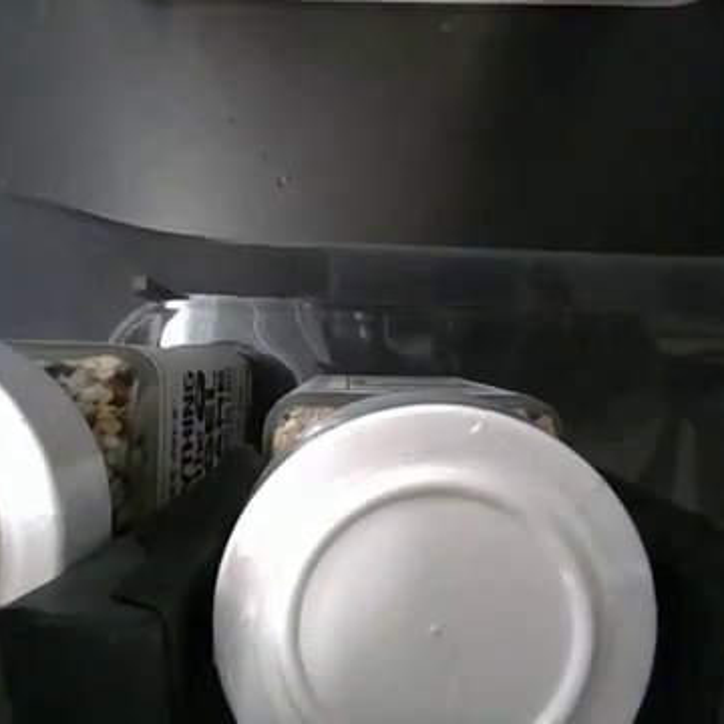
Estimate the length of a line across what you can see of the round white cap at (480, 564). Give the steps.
Physical size ≈ 4.3 cm
Edges: (222, 564), (646, 564)
Size in pixels = 646 - 222 = 424 px
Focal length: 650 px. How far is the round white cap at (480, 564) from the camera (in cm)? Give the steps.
Distance = focal length * physical size / size in pixels = 650 * 4.3 / 424 = 6.6 cm
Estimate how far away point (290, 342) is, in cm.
17.5
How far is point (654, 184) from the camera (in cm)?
17.6
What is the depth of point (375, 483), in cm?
6.5
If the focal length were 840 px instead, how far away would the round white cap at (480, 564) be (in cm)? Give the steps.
Distance = focal length * physical size / size in pixels = 840 * 4.3 / 424 = 8.5 cm
